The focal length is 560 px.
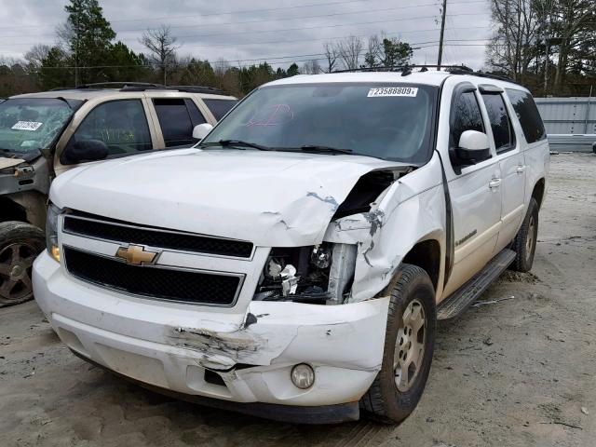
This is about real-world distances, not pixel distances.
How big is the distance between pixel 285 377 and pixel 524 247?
13.9 feet

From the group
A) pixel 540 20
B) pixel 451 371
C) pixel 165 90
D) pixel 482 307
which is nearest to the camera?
pixel 451 371

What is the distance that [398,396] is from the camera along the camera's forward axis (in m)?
2.91

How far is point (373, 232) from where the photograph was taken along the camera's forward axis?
8.27ft

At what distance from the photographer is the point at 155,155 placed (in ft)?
12.5

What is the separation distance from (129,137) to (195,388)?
3.77m

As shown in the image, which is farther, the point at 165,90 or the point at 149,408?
the point at 165,90

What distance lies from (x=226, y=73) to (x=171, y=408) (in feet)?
194

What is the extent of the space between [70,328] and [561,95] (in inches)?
1717

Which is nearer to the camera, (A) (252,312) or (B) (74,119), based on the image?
(A) (252,312)

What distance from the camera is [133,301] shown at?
8.58ft

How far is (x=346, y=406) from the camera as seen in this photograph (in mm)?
2576

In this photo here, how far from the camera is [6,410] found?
3.17 meters

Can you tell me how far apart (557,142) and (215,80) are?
130ft

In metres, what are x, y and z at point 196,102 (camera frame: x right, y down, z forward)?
(-1.18, -1.40, 6.52)

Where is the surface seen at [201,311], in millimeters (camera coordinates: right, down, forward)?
(-423, 386, 2467)

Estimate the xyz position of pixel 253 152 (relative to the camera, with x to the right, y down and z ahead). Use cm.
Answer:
(-29, -47, 372)

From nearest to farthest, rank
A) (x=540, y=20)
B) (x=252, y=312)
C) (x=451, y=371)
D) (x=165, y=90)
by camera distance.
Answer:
(x=252, y=312) < (x=451, y=371) < (x=165, y=90) < (x=540, y=20)

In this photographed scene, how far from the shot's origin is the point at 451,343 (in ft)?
14.0

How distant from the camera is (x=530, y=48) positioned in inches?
2105

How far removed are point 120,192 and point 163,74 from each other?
6101 centimetres

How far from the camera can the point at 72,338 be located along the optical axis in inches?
113

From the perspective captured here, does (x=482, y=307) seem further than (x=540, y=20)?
No
